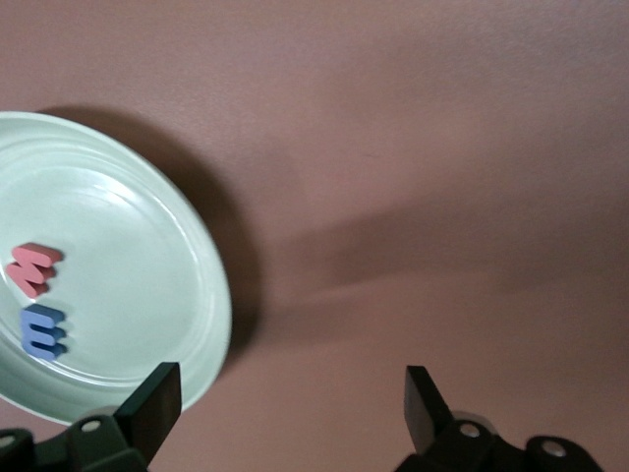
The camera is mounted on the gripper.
From fingertips to the green plate near (187, 257), what's the distance?
4.0 inches
